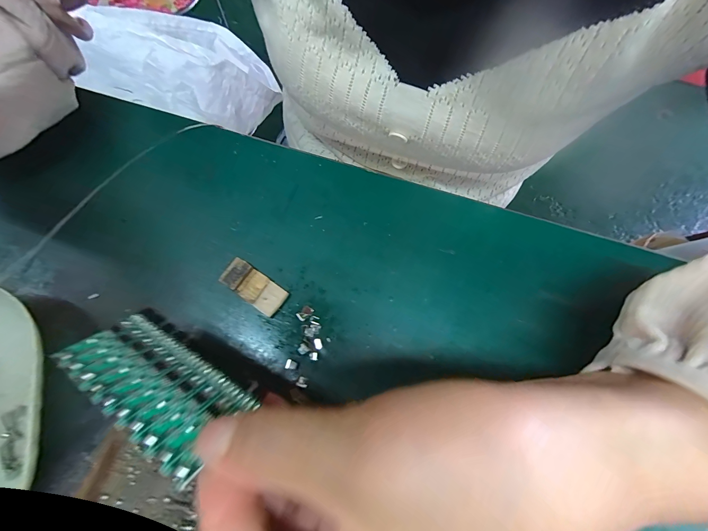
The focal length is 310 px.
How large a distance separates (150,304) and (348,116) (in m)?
0.190

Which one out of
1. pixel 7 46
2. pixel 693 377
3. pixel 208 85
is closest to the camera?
pixel 693 377

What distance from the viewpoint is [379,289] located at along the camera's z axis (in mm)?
189

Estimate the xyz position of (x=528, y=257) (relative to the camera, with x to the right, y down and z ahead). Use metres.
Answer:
(0.114, -0.005, 0.201)

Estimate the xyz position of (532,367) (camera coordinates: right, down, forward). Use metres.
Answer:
(0.100, 0.057, 0.173)

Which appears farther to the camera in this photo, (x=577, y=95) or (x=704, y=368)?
(x=577, y=95)

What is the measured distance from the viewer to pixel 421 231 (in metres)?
0.204

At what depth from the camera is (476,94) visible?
196mm

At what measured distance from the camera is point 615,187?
1.112m

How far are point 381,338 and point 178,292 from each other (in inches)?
4.93

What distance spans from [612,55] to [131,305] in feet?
0.960

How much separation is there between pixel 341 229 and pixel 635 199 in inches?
54.37

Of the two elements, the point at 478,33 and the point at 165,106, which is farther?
the point at 165,106

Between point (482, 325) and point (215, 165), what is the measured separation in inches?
8.06

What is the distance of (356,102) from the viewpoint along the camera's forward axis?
22.3cm

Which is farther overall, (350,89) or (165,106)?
(165,106)

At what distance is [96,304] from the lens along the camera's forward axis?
0.179 metres

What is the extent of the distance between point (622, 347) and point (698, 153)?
1609 mm

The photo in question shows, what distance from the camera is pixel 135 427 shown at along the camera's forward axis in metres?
0.102

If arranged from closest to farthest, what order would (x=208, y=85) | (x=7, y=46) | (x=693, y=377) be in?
1. (x=693, y=377)
2. (x=7, y=46)
3. (x=208, y=85)

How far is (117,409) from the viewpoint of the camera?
0.106 m

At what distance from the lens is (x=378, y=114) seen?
0.225m

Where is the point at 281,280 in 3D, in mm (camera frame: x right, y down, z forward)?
(-44, 9, 188)
